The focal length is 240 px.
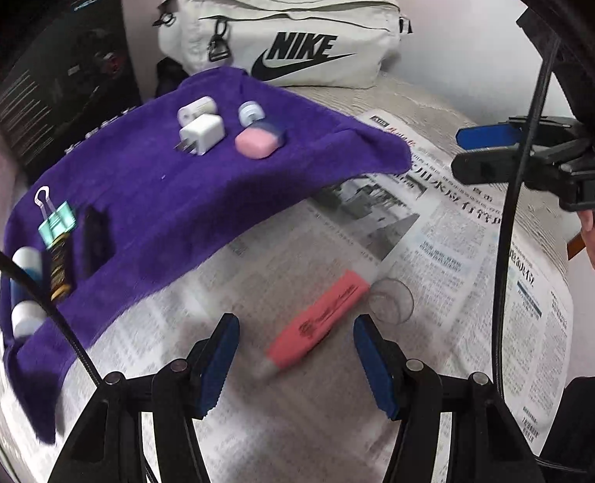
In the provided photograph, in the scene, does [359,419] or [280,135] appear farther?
[280,135]

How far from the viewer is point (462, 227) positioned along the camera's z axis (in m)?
0.162

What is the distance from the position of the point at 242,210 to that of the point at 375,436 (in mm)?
146

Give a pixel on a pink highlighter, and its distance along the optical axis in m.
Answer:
[318, 328], 0.111 m

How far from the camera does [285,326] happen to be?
0.396 feet

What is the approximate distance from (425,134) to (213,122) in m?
0.244

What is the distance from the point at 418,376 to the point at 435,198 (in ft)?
0.539

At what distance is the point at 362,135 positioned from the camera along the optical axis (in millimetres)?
164

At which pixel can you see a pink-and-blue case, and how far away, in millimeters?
[258,143], 175 millimeters

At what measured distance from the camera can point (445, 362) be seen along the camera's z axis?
0.106m

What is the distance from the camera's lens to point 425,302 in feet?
0.424

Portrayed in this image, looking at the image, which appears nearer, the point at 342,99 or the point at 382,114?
the point at 382,114

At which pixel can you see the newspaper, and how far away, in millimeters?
(436, 236), 158 millimeters

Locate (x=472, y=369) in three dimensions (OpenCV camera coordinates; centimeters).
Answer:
(10.9, 7.7, 10.2)

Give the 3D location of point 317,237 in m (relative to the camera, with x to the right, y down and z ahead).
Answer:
(0.013, -0.003, 0.153)

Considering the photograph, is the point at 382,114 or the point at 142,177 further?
the point at 382,114

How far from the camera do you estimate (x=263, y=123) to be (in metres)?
0.184

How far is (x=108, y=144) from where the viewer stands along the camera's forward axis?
18.6 cm

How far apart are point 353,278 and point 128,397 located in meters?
0.120

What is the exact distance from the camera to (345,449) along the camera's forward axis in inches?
3.24
